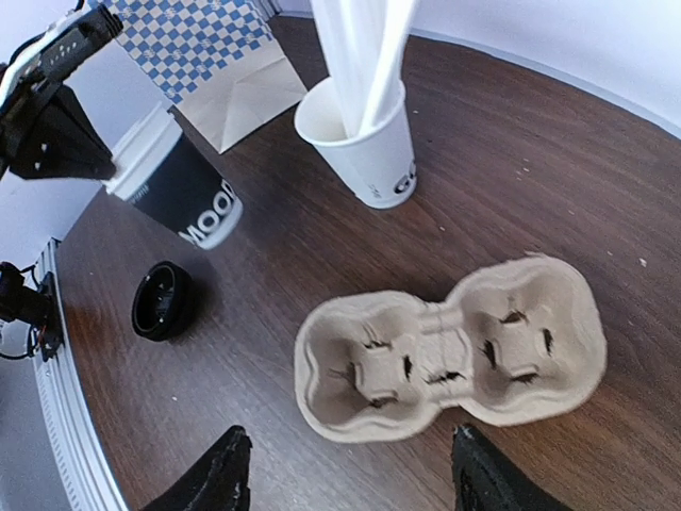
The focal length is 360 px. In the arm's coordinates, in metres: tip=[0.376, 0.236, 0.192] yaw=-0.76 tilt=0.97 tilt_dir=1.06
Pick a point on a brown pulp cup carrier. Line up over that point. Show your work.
Brown pulp cup carrier: pixel (509, 351)
Going straight down, the gripper lands at: (434, 437)
Gap right in the image ≈ 0.062 m
Gap up in the image ≈ 0.057 m
Image right, in the arm's axes = (cos(yaw), sin(yaw)) = (cos(-0.76), sin(-0.76)) = (0.725, -0.689)
Image up, in the arm's axes = (-sin(yaw), cos(yaw)) = (0.689, 0.725)
Move = gap right × image right + gap up × image up = 0.062 × (0.725, -0.689) + 0.057 × (0.689, 0.725) = (0.084, -0.001) m
New position = tip + move = (0.376, 0.236) + (0.084, -0.001) = (0.460, 0.235) m
Distance to move = √(0.084² + (-0.001)²) = 0.084 m
Lined up to begin with (within 0.02 m)? 0.084 ≥ 0.02, so no
